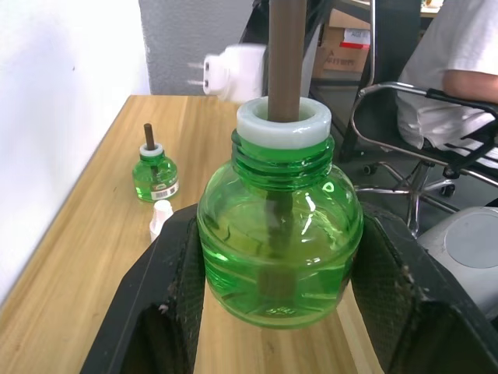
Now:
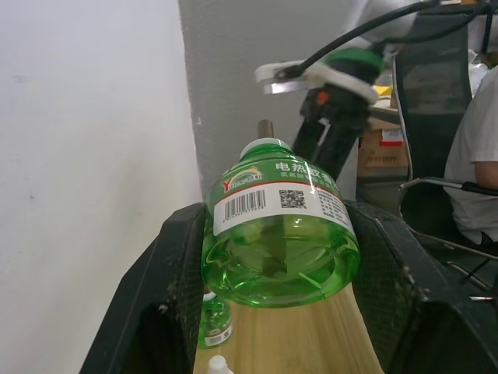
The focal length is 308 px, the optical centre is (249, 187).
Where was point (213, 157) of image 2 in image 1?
[161, 26]
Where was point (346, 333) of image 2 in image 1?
hidden
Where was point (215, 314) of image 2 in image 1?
[161, 170]
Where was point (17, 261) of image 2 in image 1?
out of view
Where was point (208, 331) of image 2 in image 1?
[154, 186]
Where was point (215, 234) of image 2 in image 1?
moved
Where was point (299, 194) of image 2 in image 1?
moved
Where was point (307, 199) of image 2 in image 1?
moved
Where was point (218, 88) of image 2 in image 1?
out of view
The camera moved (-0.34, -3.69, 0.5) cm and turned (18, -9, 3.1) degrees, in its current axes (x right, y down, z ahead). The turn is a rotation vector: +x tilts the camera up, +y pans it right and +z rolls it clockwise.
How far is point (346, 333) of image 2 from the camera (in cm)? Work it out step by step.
In image 1: hidden, so can't triangulate
Depth ≈ 29.8 cm
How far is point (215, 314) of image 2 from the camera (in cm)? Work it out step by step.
In image 1: (161, 170)
Lens distortion: small
Corrected for the turn = (161, 170) rotated by (-18, 9, -3.1) degrees = (212, 271)
Disparity in y = 271 - 314 = -43 px
Pixels from centre = 271 - 187 = 84 px
Depth = (focal length × move down - pixels from centre × move ahead) / disparity = (308 × (-3.69) - 84 × 0.5) / (-43) = (-1136.52 - 42) / (-43) = -1178.52 / (-43) = 27.4 cm
